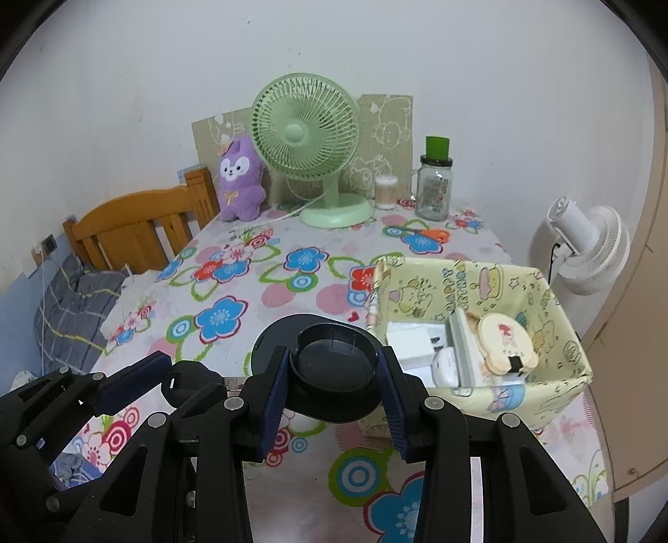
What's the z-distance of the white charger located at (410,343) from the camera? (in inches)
~10.1in
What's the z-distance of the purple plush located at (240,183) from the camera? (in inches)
~23.2in
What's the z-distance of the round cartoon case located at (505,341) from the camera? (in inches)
~8.7in
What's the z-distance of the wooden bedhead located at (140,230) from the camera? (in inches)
~30.1in
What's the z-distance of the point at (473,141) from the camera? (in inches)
~21.9in
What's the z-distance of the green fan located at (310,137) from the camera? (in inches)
~16.2in
